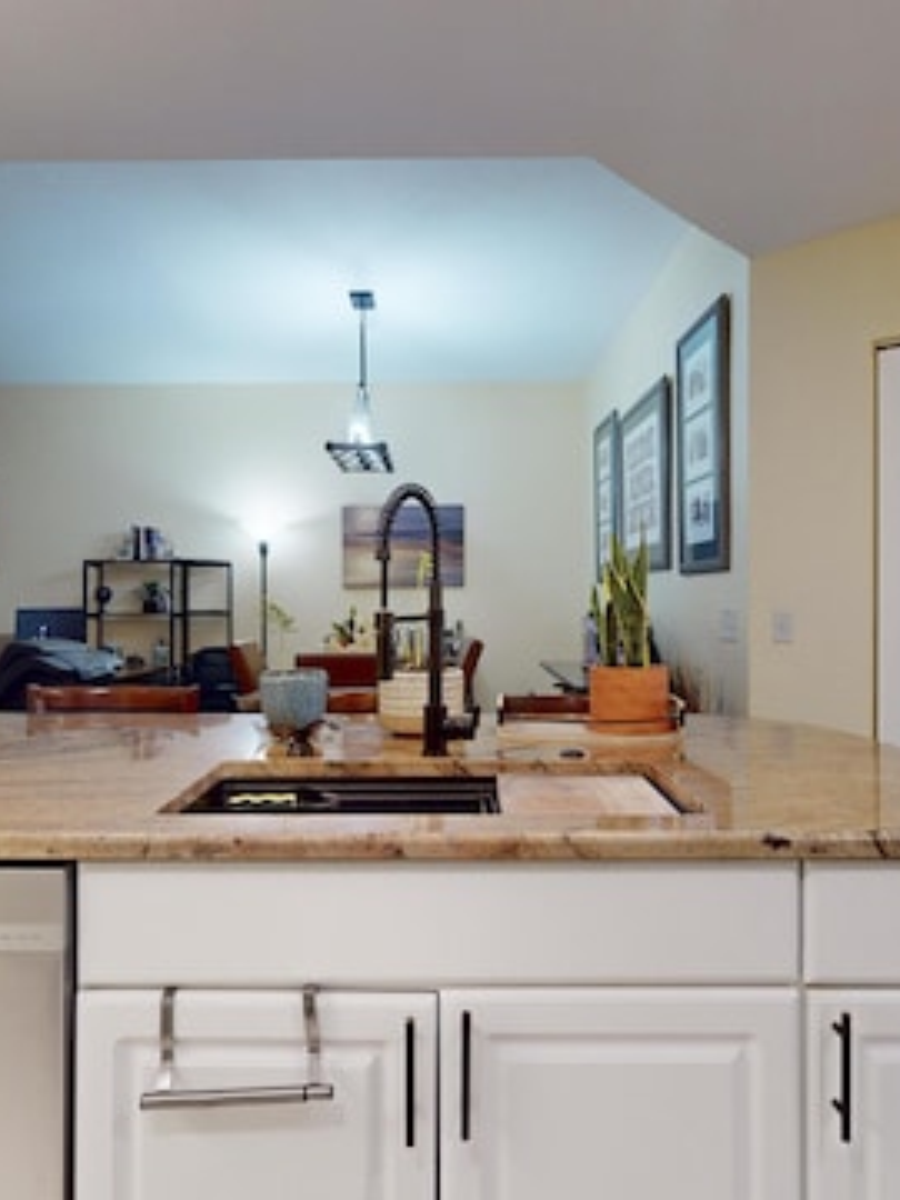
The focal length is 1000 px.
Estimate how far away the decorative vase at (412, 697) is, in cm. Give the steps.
Opposite edges: (376, 696), (466, 696)
True size ≈ 17.1 cm
Apparent size = 466 - 376 = 90 px
Depth = focal length · true size / apparent size = 1000 · 17.1 / 90 = 190.0 cm
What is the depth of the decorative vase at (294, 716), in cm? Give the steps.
Opposite edges: (298, 667), (298, 755)
True size ≈ 16.1 cm
Apparent size = 755 - 667 = 88 px
Depth = focal length · true size / apparent size = 1000 · 16.1 / 88 = 183.0 cm
